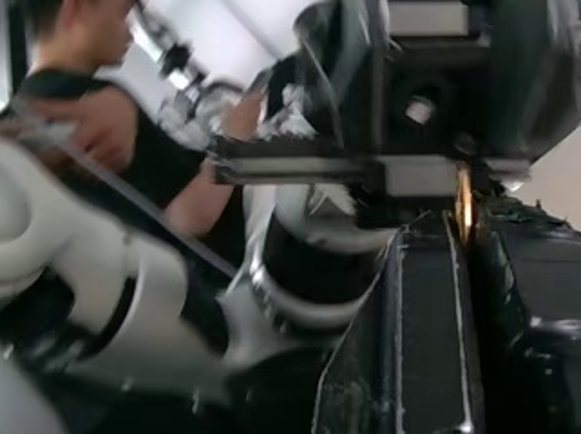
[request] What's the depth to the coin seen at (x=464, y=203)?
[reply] 9.4 centimetres
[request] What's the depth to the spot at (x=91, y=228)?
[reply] 35.4 centimetres
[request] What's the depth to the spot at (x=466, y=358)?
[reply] 6.2 centimetres
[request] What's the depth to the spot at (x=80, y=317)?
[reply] 34.4 centimetres
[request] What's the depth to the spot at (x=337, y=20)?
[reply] 16.8 centimetres
